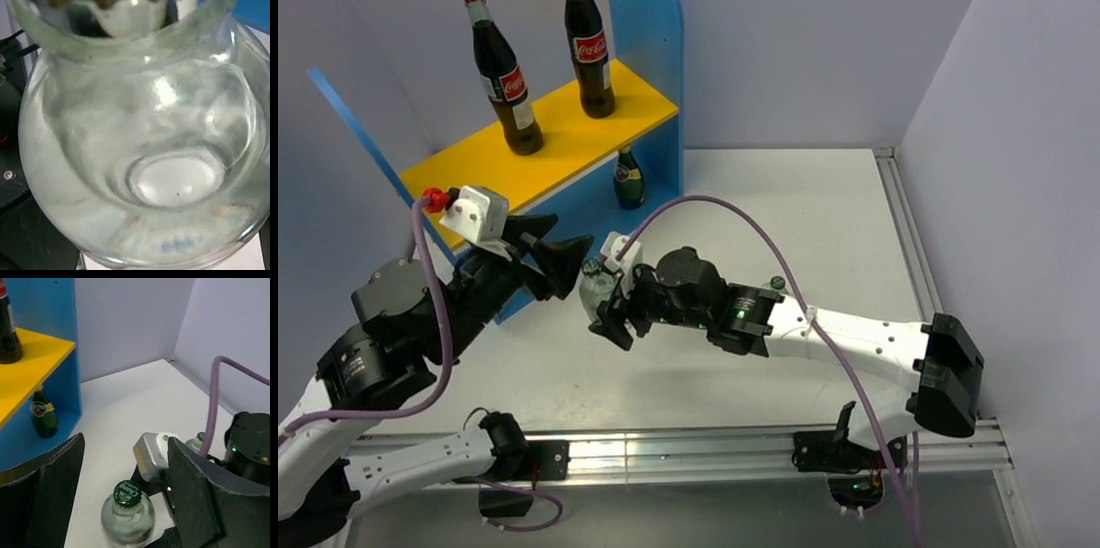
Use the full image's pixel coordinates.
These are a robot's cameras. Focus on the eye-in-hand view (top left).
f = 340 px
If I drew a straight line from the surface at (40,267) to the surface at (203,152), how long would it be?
54 mm
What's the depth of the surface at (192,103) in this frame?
72 mm
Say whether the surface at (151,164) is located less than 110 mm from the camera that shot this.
Yep
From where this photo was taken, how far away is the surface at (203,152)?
75 mm
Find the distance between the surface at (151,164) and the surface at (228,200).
20 mm
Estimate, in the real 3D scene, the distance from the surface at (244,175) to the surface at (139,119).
29 mm
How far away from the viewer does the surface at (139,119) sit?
72 mm
